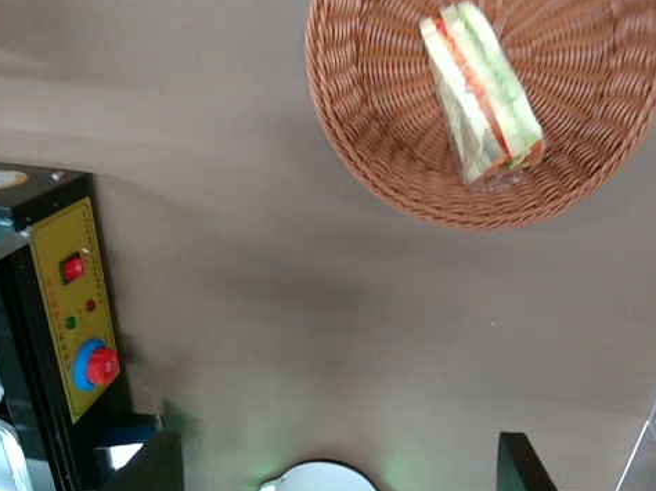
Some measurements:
### Should a stitched panorama frame go on the right or left edge to reveal more space on the side of the gripper opposite the sandwich?
left

### If only the sandwich can be moved, which way, right or left, should it go in the camera image to line up with the gripper?
left

